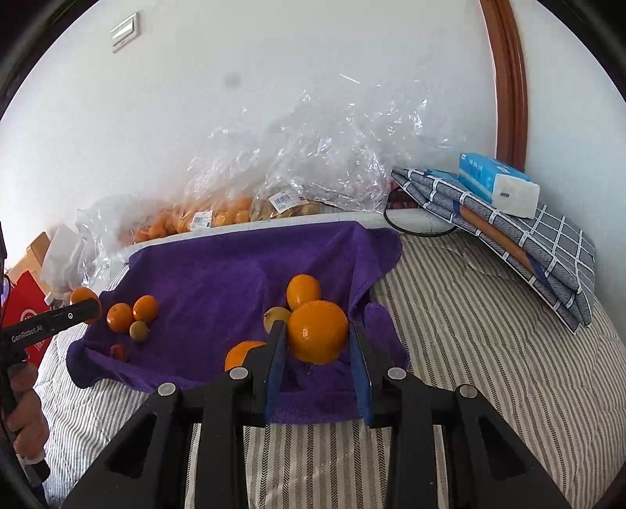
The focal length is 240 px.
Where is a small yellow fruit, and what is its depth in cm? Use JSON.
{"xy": [277, 313], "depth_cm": 19.6}
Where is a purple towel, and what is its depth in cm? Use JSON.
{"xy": [214, 287], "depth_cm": 26.9}
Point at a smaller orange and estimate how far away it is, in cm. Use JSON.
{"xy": [235, 358], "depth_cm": 15.5}
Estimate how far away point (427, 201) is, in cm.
28.8
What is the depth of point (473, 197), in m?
0.22
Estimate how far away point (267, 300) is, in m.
0.23
